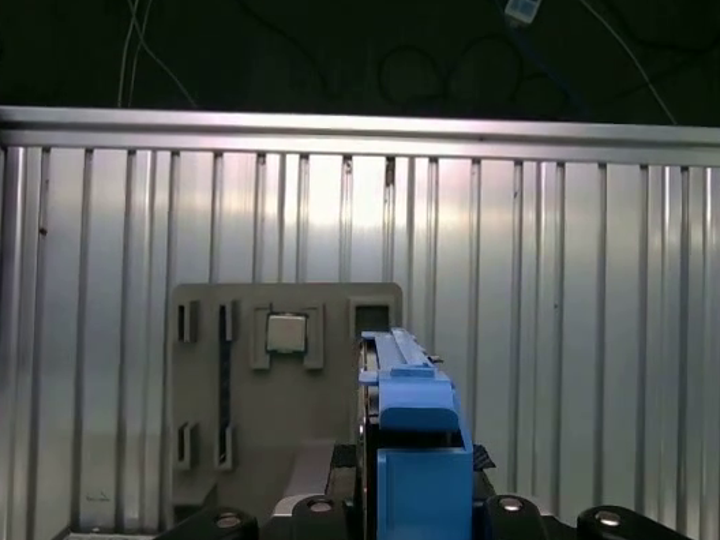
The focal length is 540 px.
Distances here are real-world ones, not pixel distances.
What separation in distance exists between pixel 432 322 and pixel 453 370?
0.05 meters

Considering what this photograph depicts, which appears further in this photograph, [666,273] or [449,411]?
[666,273]

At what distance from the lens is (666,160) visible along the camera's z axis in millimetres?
501

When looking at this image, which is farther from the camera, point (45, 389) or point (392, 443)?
point (45, 389)

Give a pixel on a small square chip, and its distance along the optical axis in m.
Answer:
(287, 334), 0.479 m

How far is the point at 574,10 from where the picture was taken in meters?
1.35

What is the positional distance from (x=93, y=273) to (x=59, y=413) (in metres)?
0.13

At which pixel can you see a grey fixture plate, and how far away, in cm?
(277, 407), 48.9 cm

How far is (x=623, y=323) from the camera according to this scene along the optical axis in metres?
0.50

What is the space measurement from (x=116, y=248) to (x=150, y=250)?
0.103 feet

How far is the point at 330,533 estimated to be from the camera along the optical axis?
0.327 ft

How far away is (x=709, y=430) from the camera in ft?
1.64

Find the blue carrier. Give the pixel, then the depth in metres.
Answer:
(413, 473), 0.115 metres

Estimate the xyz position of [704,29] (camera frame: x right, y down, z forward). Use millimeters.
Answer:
(888, -621, 1352)

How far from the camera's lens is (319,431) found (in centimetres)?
48.9

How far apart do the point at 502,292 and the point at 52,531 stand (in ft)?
1.52

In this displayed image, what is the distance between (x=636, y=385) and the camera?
1.640 feet

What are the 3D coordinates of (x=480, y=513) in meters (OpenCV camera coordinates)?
(0.026, 0.053, 0.118)

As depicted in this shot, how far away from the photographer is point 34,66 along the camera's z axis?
135.3 cm

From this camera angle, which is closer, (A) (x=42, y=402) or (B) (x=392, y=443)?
(B) (x=392, y=443)
